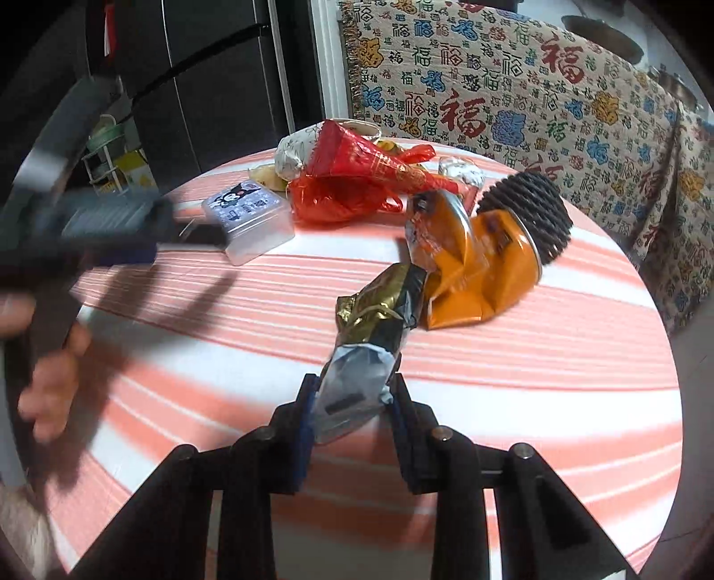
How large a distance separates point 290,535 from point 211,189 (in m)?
0.38

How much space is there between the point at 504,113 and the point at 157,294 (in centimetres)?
74.5

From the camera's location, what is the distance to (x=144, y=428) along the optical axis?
4.33 inches

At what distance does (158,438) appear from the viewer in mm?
107

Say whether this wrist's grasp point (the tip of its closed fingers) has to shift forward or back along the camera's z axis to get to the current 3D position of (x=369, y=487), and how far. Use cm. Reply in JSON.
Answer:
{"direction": "back", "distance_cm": 3.4}

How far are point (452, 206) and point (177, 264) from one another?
220 mm

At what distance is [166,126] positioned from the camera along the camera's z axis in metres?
0.73

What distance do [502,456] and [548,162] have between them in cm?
75.5

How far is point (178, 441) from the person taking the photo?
0.353 feet

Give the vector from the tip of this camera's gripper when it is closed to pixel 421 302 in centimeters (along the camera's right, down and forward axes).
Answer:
(3.3, -3.9, 0.2)

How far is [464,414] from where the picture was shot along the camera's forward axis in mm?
113

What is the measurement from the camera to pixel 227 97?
0.59m

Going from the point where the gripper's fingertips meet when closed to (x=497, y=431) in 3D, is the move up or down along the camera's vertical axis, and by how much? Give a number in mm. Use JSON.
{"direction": "down", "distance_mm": 20}

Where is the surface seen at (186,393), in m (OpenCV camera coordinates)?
(-0.091, 0.047, 0.126)

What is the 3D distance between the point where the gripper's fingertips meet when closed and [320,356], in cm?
2.3

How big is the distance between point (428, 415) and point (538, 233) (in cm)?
14.7

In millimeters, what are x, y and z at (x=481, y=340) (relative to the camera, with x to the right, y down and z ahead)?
(71, 18, 138)

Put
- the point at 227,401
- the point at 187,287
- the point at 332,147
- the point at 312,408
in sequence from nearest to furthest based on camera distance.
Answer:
the point at 312,408 → the point at 227,401 → the point at 332,147 → the point at 187,287

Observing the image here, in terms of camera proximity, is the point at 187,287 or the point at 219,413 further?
the point at 187,287

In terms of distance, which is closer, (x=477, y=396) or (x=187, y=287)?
(x=477, y=396)

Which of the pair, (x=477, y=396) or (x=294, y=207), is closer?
(x=477, y=396)

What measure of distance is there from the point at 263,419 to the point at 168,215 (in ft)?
0.34

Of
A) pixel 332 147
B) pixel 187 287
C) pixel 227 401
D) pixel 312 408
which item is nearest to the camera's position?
pixel 312 408

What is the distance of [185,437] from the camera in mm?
110

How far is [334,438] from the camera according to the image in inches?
4.25

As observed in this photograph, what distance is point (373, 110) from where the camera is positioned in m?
0.58

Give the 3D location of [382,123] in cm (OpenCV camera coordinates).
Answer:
(8.1, -48.7, 60.4)
